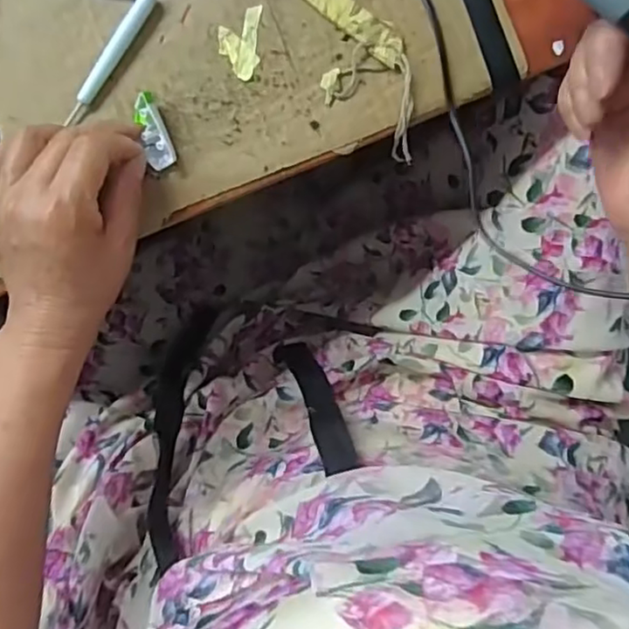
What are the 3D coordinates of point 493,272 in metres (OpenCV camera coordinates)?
(0.132, -0.034, 0.460)

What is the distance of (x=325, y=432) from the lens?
15.83 inches

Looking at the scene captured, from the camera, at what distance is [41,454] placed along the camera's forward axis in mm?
350

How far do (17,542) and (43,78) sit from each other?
27.1 cm

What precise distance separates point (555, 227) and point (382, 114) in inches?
6.01

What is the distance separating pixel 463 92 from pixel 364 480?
23.2cm

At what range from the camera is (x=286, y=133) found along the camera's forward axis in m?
0.381

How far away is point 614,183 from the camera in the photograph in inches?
12.15

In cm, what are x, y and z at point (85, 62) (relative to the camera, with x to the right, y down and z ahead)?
(-14.6, -16.1, 38.0)

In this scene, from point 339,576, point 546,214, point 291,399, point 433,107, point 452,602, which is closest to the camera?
point 452,602

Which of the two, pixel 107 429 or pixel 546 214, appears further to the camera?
pixel 107 429

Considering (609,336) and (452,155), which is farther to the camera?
(452,155)

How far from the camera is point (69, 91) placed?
15.04 inches

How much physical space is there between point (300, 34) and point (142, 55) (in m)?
0.101

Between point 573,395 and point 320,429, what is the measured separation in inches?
7.25

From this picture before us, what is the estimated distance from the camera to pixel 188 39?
14.81 inches

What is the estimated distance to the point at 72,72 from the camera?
0.380 metres

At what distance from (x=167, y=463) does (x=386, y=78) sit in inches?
12.09

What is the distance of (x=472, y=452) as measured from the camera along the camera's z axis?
0.416m

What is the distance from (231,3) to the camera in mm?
371

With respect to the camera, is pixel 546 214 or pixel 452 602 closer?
pixel 452 602

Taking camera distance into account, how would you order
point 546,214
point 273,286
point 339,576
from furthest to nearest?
point 273,286, point 546,214, point 339,576

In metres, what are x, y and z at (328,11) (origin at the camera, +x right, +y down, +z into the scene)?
(0.009, -0.188, 0.365)
